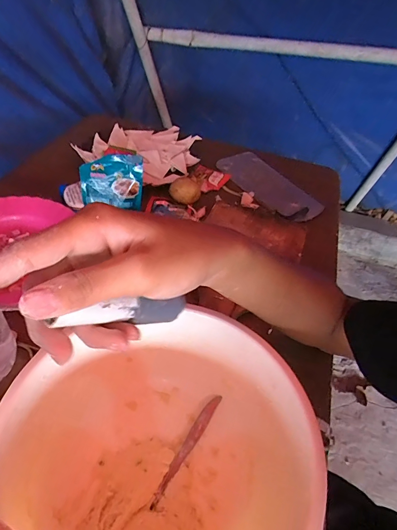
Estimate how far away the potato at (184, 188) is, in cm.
62.8
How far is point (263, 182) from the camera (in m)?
0.697
